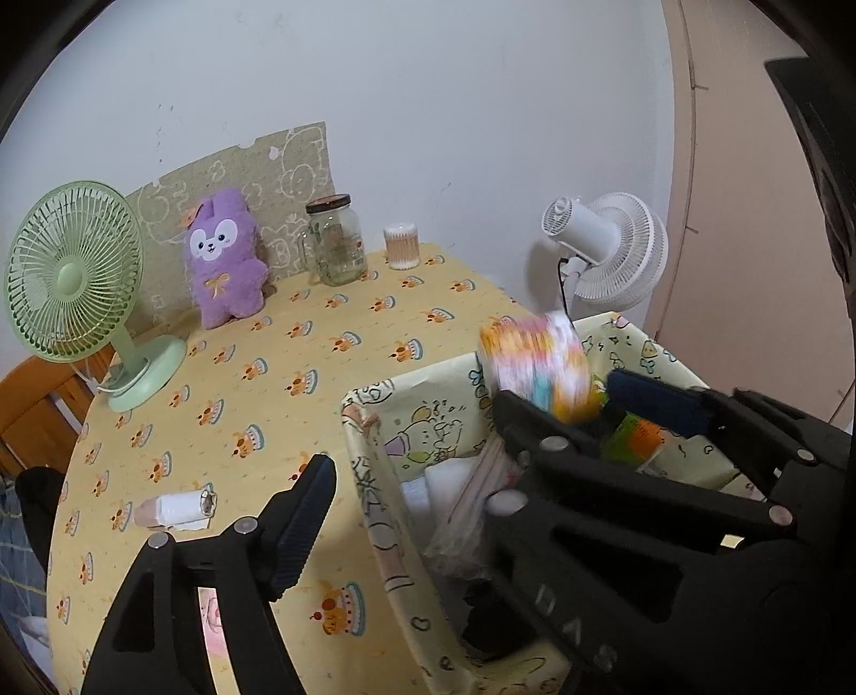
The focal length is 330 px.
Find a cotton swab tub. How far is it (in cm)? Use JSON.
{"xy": [402, 245], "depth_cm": 50.6}
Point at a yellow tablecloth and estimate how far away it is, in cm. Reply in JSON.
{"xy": [300, 375], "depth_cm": 34.0}
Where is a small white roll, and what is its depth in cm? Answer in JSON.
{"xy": [177, 510], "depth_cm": 19.5}
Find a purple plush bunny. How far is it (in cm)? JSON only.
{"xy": [224, 256], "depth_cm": 40.6}
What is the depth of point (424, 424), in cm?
18.7
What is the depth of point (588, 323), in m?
0.201
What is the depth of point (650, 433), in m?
0.171
